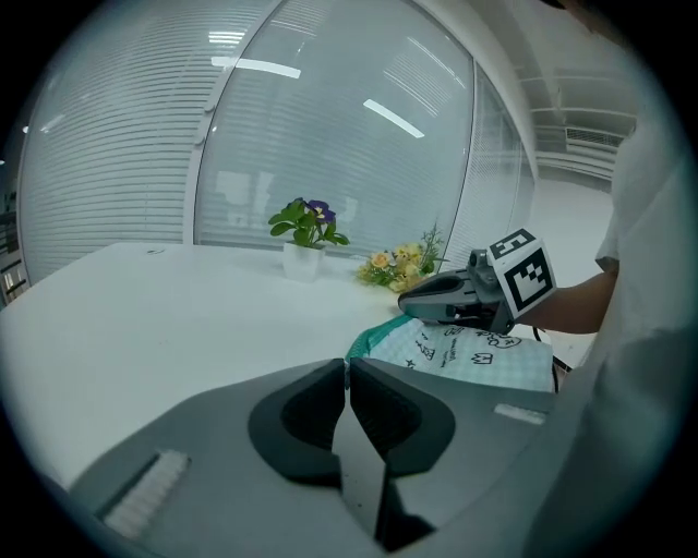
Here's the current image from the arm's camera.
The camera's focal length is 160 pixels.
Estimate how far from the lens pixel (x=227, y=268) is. 27.1 centimetres
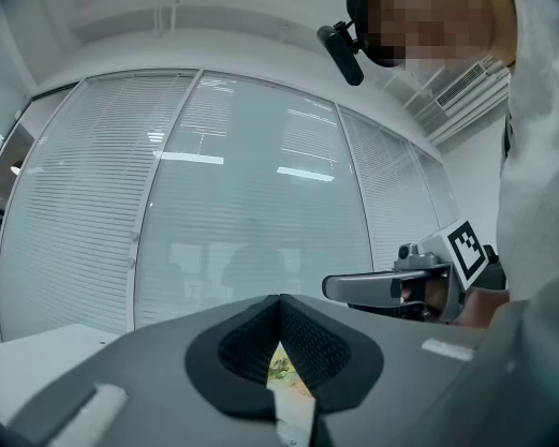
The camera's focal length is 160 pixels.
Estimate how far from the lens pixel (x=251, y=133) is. 77.4 centimetres
